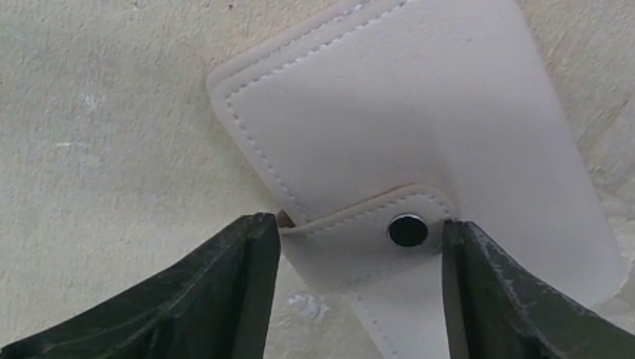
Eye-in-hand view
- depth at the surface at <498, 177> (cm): 15.2
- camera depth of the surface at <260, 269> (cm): 13.5
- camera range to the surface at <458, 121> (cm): 14.5
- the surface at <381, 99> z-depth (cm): 14.2
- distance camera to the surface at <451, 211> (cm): 15.2
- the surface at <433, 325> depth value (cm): 17.4
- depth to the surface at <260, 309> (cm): 13.6
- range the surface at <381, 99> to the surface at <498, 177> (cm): 3.8
